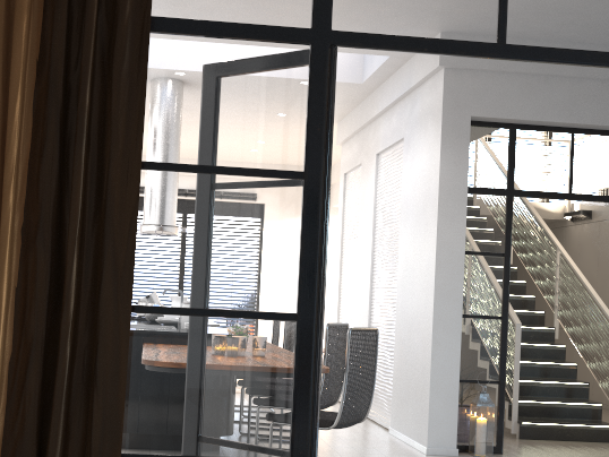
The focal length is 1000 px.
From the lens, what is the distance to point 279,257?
3.62m

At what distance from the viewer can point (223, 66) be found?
11.9 ft

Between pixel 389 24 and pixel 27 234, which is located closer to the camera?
pixel 27 234

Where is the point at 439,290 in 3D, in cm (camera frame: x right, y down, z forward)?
(107, 49, 801)

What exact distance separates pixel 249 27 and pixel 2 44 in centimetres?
90

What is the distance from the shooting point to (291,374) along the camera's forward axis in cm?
360

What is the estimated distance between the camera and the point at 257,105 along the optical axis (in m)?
3.64

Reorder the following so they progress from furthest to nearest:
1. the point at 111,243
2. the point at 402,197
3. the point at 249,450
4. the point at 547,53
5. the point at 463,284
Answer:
1. the point at 402,197
2. the point at 463,284
3. the point at 547,53
4. the point at 249,450
5. the point at 111,243

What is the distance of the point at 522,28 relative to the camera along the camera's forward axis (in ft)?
12.5

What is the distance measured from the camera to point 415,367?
8.39 m

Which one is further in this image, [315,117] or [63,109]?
[315,117]

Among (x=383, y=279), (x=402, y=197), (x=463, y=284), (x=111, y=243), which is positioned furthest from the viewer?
(x=383, y=279)

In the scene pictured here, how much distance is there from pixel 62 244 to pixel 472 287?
18.0 feet

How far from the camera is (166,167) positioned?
11.7ft

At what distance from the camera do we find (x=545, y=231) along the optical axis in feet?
37.6

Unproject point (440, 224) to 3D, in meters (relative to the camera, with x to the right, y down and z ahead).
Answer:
(1.08, -0.03, 8.05)

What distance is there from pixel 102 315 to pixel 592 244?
1121 centimetres

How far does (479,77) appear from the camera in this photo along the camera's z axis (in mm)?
8169

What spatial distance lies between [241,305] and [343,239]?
27.7 ft

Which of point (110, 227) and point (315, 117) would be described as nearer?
point (110, 227)

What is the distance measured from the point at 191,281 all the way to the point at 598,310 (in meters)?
7.20

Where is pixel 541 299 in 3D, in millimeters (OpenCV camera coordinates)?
(3485, 1047, 14995)

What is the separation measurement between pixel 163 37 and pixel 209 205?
63cm
